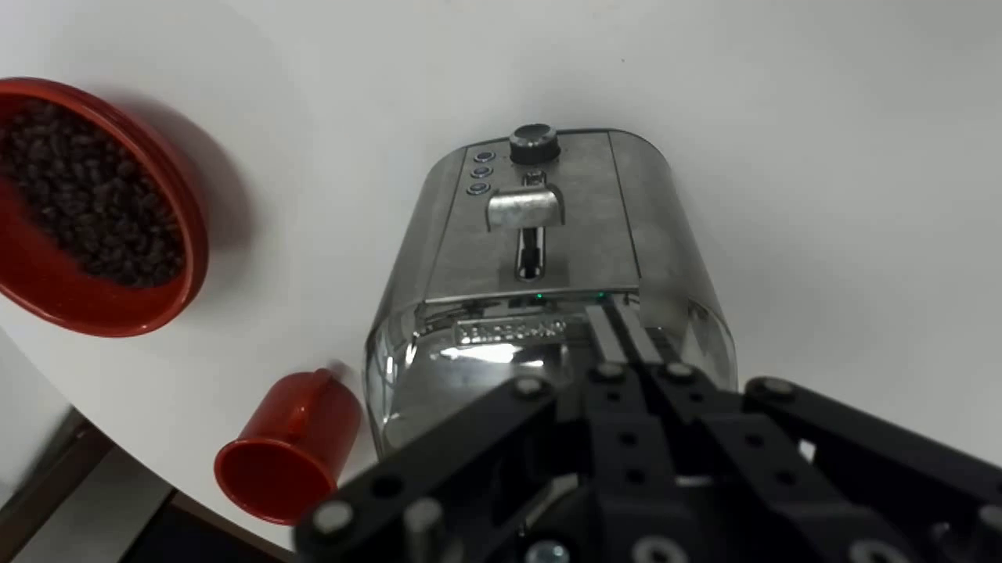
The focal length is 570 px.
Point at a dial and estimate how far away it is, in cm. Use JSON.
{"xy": [535, 145], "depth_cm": 28.0}
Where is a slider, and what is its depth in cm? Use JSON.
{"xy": [524, 208], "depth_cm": 22.3}
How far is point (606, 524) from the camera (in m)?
0.077
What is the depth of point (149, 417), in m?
0.525
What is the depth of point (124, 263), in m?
0.391
